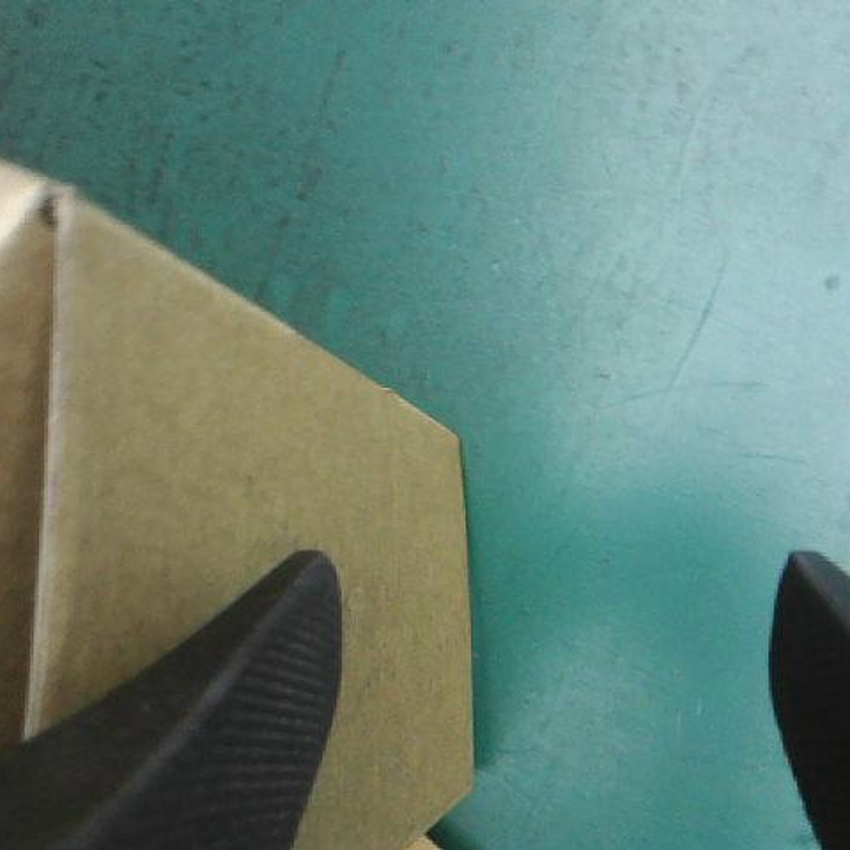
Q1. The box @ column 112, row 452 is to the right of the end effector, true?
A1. No

